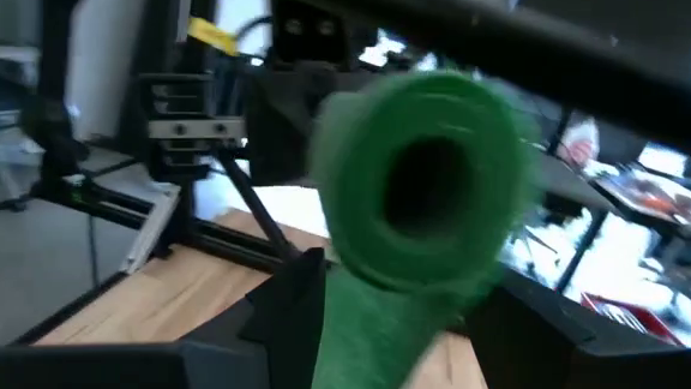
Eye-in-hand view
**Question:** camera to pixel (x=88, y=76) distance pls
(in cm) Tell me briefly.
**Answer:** Approximately 256 cm.

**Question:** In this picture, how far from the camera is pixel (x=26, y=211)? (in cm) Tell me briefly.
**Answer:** Somewhere near 194 cm.

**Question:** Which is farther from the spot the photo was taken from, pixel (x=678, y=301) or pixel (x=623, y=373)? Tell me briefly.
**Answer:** Looks like pixel (x=678, y=301).

